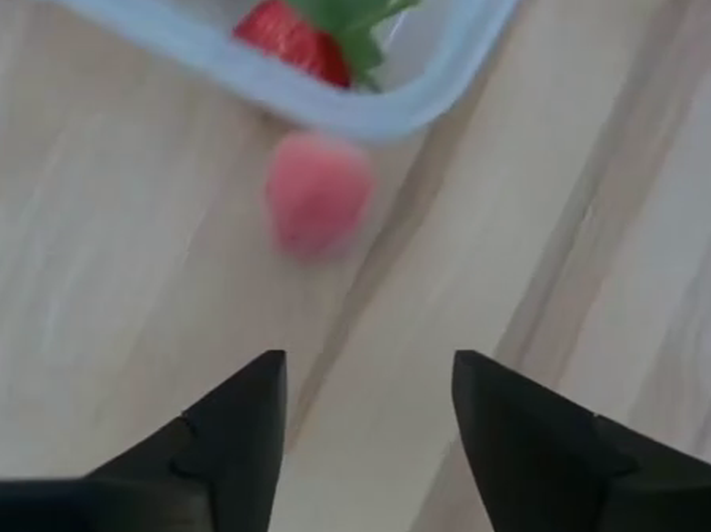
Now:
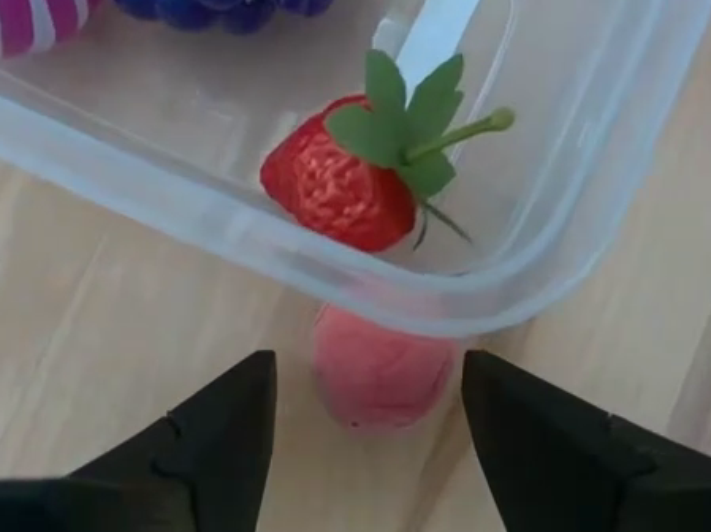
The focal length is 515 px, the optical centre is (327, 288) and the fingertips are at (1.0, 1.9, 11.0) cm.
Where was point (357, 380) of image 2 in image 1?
[297, 197]
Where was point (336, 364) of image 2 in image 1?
[285, 184]
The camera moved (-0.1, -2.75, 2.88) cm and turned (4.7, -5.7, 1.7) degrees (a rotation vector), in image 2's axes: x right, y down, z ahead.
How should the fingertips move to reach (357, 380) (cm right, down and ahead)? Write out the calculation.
Same point in image 1: (297, 197)
Lens distortion: small
With the camera's turn undone = (297, 197) rotated by (-4.7, 5.7, -1.7) degrees = (346, 240)
Parallax in y = 240 - 380 = -140 px
Pixels from centre = 240 - 288 = -48 px
Depth = (focal length * move down - pixels from centre * move ahead) / parallax = (515 * (-2.75) - (-48) * 2.88) / (-140) = (-1416.25 - (-138.24)) / (-140) = -1278.01 / (-140) = 9.1 cm
Right of the camera = (x - centre x) * depth / focal length = (357 - 327) * 9.1 / 515 = 0.5 cm
Down from the camera = (y - centre y) * depth / focal length = (380 - 288) * 9.1 / 515 = 1.6 cm
Offset = (right, down, depth) - fingertips = (0.5, 1.6, 9.1) - (1.0, 1.9, 11.0) = (-0.5, -0.3, -1.9) cm
Between the fingers? yes
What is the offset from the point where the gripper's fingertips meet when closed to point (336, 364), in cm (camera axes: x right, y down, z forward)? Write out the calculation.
Same point in image 1: (285, 184)
Lens distortion: small
With the camera's turn undone = (285, 184) rotated by (-4.7, 5.7, -1.7) degrees = (334, 228)
Parallax in y = 228 - 364 = -136 px
Pixels from centre = 228 - 288 = -60 px
Depth = (focal length * move down - pixels from centre * move ahead) / parallax = (515 * (-2.75) - (-60) * 2.88) / (-136) = (-1416.25 - (-172.8)) / (-136) = -1243.45 / (-136) = 9.1 cm
Right of the camera = (x - centre x) * depth / focal length = (336 - 327) * 9.1 / 515 = 0.2 cm
Down from the camera = (y - centre y) * depth / focal length = (364 - 288) * 9.1 / 515 = 1.3 cm
Offset = (right, down, depth) - fingertips = (0.2, 1.3, 9.1) - (1.0, 1.9, 11.0) = (-0.8, -0.6, -1.9) cm
Between the fingers? maybe
